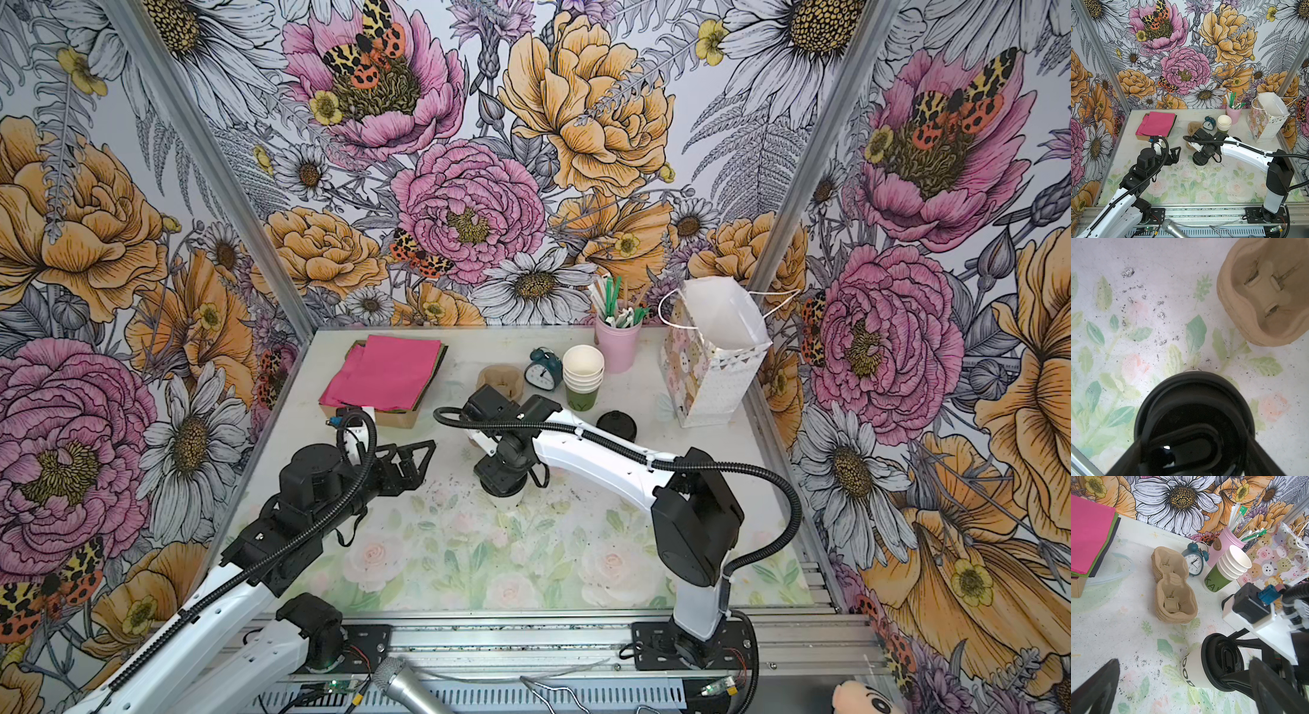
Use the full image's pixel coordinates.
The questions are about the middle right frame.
Q1. The brown pulp cup carrier @ (1276, 289): left or right of the hand?
A1. right

Q2. Compute the distance along the gripper's forward axis from the finger tips to the brown pulp cup carrier @ (1276, 289).
A2. around 5 inches

Q3. the depth at the black lid @ (1194, 400)?
A3. around 3 inches

